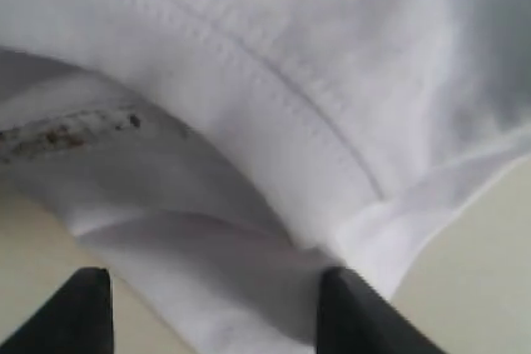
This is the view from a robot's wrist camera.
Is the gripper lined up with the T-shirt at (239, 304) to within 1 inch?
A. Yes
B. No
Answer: A
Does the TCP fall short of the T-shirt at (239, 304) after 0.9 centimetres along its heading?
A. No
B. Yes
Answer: B
